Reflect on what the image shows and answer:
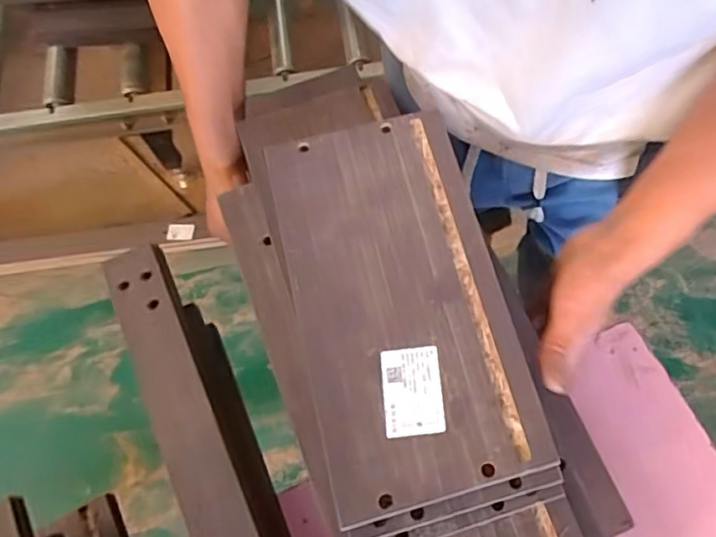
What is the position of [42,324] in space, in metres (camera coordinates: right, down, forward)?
(-0.736, 0.134, 1.559)

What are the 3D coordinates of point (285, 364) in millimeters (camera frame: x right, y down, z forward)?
(-58, 80, 516)

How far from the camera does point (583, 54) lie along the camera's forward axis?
0.319m

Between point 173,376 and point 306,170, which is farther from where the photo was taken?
point 173,376

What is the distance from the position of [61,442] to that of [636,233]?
137.3cm

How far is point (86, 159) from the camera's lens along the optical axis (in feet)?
5.697

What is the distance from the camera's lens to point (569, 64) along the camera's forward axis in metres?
0.336

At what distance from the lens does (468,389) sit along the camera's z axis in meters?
0.411

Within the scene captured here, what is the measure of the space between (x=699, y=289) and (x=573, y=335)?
1.086 m

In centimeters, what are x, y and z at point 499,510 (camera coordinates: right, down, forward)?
(10.0, 17.0, 41.5)

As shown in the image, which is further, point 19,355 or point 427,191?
point 19,355

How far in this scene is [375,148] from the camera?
1.645ft

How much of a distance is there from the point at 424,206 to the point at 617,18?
0.727 ft

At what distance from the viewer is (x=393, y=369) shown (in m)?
0.426

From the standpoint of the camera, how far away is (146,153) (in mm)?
1644

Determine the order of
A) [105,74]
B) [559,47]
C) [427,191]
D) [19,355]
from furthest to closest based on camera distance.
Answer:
[105,74] > [19,355] > [427,191] > [559,47]

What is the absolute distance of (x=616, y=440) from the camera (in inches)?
22.70

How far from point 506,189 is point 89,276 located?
1.207m

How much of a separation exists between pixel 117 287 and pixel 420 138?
324mm

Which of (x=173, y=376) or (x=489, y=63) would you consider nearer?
(x=489, y=63)

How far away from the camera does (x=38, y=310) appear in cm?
157.5

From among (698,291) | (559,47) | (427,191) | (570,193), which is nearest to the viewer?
(559,47)

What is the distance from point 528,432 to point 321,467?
17.2cm
